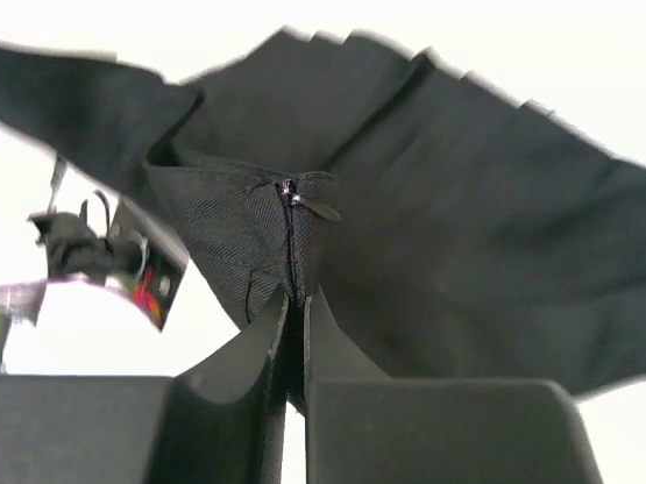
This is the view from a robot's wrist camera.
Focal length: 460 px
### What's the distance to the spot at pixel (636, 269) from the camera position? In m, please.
0.304 m

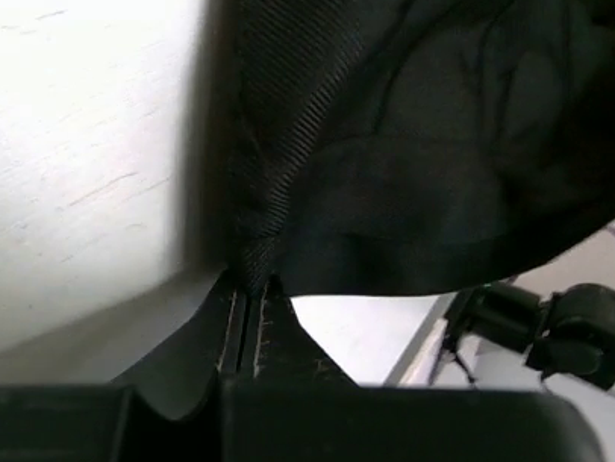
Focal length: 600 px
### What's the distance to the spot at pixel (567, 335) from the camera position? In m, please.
0.536 m

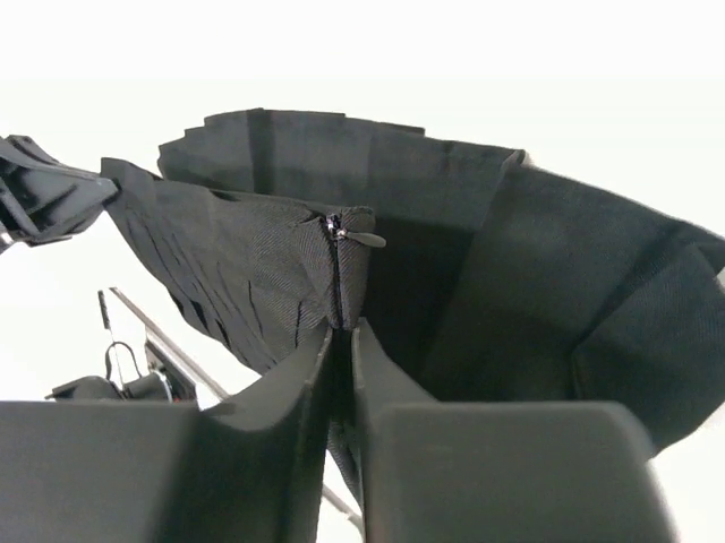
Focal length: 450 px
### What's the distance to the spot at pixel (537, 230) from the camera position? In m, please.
0.182 m

